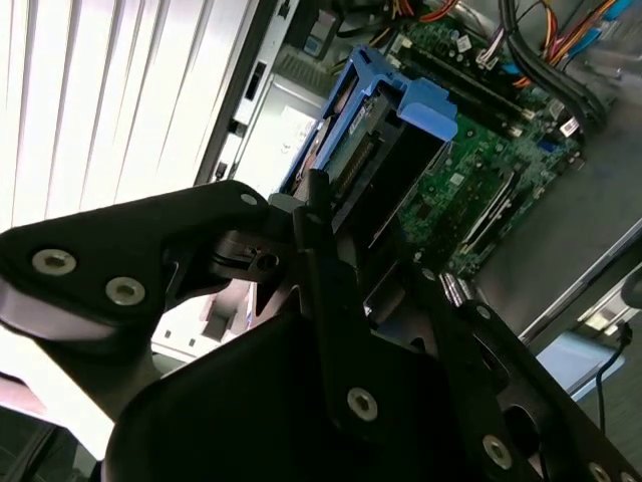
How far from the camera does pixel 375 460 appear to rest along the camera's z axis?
0.06m

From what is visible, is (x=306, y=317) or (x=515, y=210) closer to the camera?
(x=306, y=317)

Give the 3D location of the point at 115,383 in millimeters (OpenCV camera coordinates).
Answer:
(-34, 24, 66)

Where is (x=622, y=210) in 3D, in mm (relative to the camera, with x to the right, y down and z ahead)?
(276, -26, 358)

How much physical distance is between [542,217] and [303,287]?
448mm

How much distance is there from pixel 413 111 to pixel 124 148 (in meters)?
0.44

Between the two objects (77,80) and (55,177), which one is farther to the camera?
(55,177)

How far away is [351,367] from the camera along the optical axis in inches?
2.83

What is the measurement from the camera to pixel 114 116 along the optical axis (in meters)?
0.45

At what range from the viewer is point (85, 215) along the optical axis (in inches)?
3.14

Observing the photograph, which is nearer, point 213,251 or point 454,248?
point 213,251

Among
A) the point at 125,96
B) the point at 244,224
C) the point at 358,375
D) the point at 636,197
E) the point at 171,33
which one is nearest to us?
the point at 358,375

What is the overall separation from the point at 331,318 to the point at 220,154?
24.1 cm

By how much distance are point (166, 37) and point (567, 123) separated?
1.311 ft

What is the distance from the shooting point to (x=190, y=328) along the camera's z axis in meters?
0.62

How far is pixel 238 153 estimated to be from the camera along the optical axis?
0.987 feet

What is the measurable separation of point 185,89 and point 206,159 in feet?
0.61

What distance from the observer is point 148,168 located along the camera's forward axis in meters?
0.48

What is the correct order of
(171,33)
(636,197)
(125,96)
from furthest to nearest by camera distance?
(125,96)
(171,33)
(636,197)

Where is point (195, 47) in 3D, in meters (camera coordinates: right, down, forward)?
(-0.130, -0.199, 0.411)

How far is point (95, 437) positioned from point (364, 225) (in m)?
0.10

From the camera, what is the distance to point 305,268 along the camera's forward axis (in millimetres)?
93

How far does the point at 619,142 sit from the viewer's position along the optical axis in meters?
0.40
